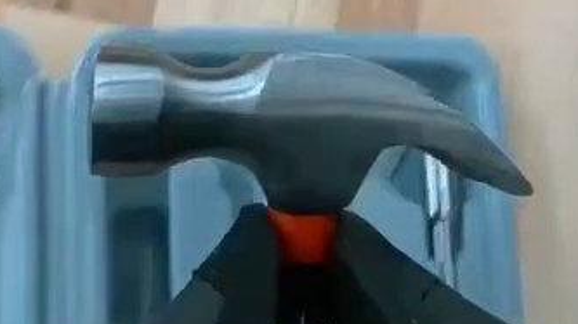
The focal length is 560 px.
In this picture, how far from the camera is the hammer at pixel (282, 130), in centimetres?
7.9 centimetres
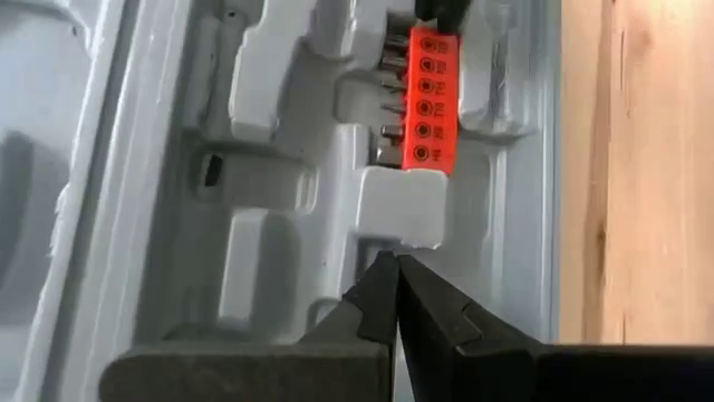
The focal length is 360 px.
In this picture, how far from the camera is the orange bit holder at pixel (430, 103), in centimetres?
11.6 centimetres
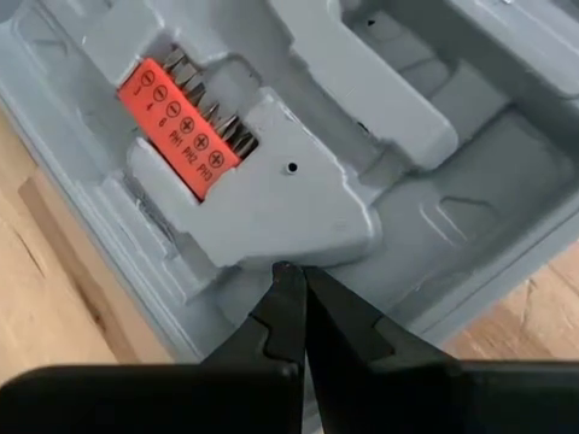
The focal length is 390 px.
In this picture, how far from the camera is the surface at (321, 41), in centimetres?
10.4 centimetres
